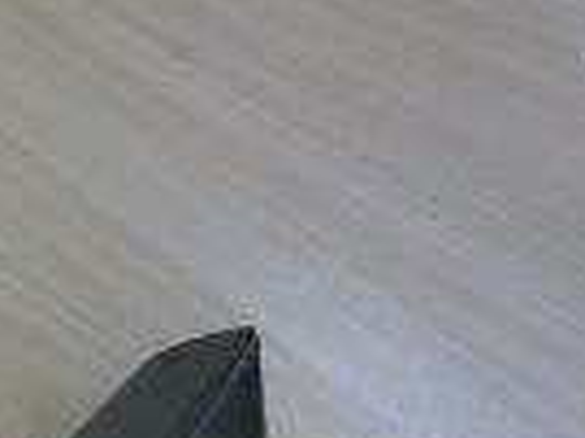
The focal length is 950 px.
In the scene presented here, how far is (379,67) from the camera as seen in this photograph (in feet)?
0.709

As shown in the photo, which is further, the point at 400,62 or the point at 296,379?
the point at 400,62

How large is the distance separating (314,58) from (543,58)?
0.178ft

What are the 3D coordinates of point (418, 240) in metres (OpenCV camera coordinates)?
(0.024, 0.004, 0.178)

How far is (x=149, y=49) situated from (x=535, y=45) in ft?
0.321

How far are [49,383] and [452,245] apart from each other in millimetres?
80

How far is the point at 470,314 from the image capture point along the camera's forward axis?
0.162 meters

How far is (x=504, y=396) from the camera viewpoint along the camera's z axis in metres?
0.148

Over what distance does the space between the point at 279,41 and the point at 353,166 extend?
2.03 inches

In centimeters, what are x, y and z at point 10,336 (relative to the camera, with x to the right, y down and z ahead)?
(-5.4, 2.4, 19.9)

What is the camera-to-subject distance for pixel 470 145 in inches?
7.47

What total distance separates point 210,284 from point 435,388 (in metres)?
0.054

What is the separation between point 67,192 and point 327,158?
60 millimetres

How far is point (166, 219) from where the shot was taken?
0.677ft

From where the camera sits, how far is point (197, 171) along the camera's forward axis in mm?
213

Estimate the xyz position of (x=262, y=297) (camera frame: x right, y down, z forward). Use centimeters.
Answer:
(-0.5, 1.5, 18.2)

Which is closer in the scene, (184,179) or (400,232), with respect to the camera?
(400,232)

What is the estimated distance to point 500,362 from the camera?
6.02 inches

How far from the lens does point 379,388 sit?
0.158 m

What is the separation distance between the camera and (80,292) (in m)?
0.200
